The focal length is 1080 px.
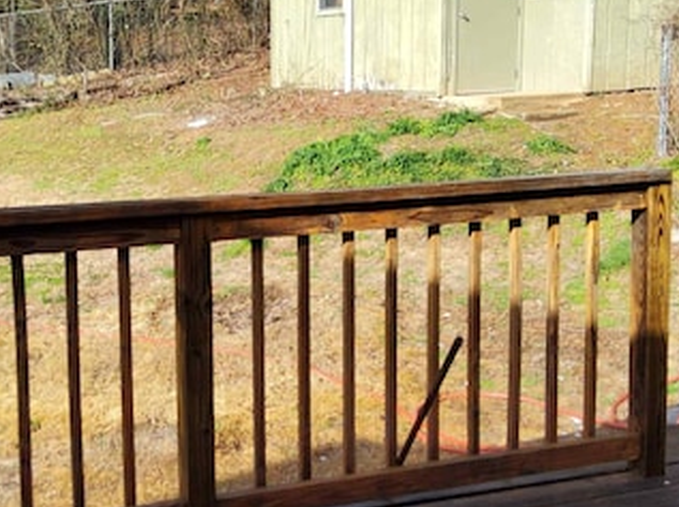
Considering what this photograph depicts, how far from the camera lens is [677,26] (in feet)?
28.1

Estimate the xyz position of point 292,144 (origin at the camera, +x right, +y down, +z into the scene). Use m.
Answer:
(-0.48, -1.09, 10.76)

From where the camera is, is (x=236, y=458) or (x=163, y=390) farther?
(x=163, y=390)

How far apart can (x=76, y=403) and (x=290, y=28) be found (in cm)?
1344

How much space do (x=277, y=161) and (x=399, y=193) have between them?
7387 mm

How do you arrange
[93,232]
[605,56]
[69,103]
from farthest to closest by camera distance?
[69,103]
[605,56]
[93,232]

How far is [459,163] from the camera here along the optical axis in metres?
8.95

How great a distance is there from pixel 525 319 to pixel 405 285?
35.4 inches

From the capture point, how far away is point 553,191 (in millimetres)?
3070

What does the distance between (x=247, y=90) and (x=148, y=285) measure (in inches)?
342

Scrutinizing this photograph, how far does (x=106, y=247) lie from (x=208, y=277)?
0.27 m

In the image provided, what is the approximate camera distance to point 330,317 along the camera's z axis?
638 centimetres

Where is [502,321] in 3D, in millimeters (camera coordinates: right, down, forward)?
(923, 393, 6330)

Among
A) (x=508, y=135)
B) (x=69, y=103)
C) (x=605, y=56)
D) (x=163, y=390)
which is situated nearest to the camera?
(x=163, y=390)

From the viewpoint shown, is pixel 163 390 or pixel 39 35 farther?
pixel 39 35

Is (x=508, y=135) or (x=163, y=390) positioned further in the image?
(x=508, y=135)

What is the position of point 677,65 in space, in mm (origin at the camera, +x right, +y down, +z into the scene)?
(2602, -1465, 8694)

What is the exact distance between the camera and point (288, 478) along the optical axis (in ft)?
14.4

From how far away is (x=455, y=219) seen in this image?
9.63 ft

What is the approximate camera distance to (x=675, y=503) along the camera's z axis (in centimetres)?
307

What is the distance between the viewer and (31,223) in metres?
2.43

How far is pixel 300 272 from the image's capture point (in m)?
2.77

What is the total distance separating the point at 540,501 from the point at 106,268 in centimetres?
501
